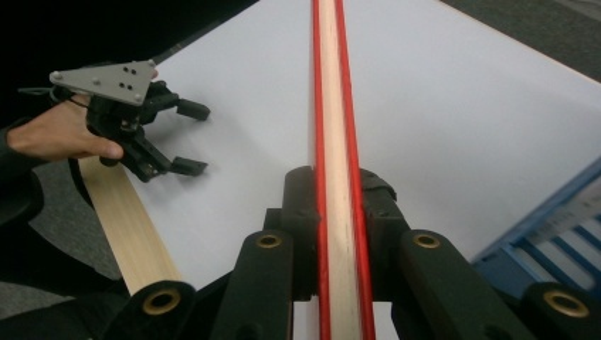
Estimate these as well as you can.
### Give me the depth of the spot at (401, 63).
Approximately 415 mm

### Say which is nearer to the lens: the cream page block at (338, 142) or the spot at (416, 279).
The spot at (416, 279)

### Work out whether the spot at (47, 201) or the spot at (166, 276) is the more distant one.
The spot at (47, 201)

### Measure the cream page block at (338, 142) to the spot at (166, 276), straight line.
Approximately 322 mm

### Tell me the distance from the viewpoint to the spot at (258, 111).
Approximately 416 mm

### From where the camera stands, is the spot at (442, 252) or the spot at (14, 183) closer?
The spot at (442, 252)

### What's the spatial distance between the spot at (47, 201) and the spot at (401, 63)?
Approximately 1441 mm

